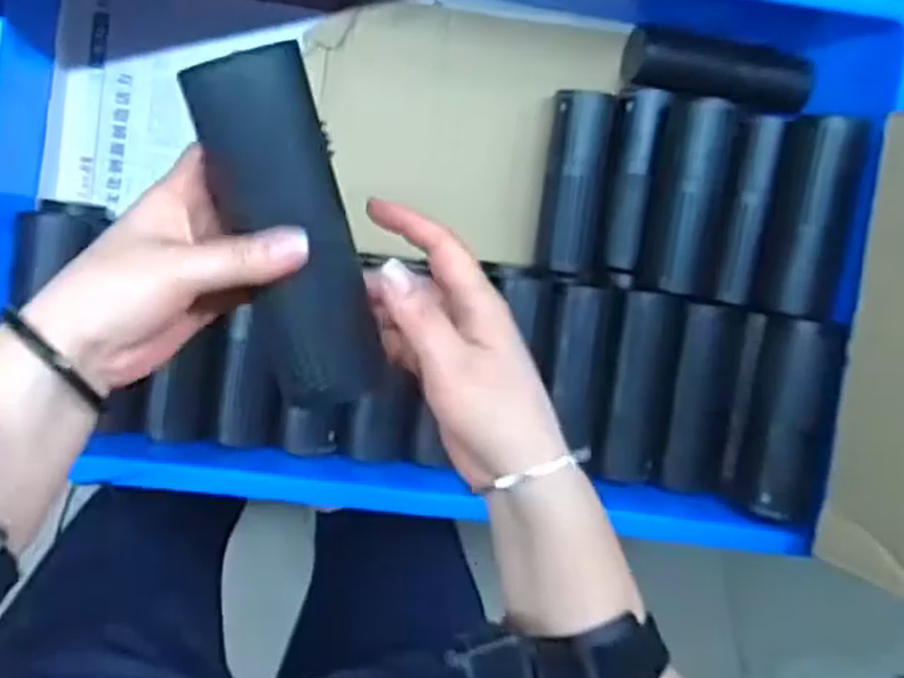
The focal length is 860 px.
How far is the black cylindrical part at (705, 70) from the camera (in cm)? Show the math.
Opposite edges: (622, 53), (813, 88)
Real size ≈ 17.6 cm
Apparent size = √((813 - 622)² + (88 - 53)²) = 194 px
Depth = focal length × real size / apparent size = 860 × 17.6 / 194 = 78.0 cm
